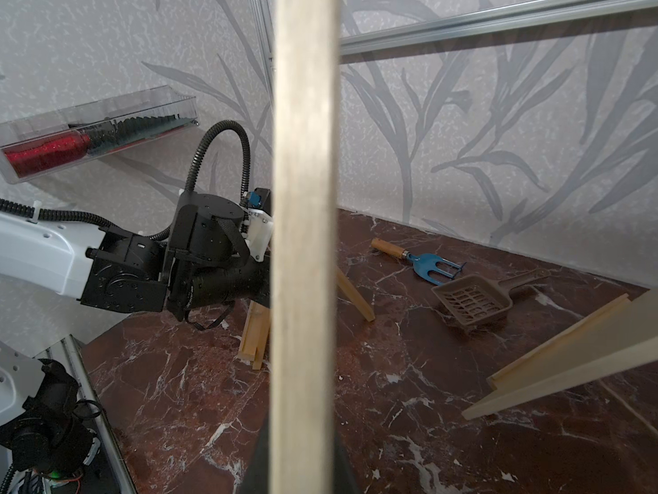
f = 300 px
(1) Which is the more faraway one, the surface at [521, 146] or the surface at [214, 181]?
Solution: The surface at [214, 181].
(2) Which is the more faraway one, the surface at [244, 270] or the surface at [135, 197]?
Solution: The surface at [135, 197].
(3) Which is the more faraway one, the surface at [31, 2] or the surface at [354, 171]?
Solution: The surface at [354, 171].
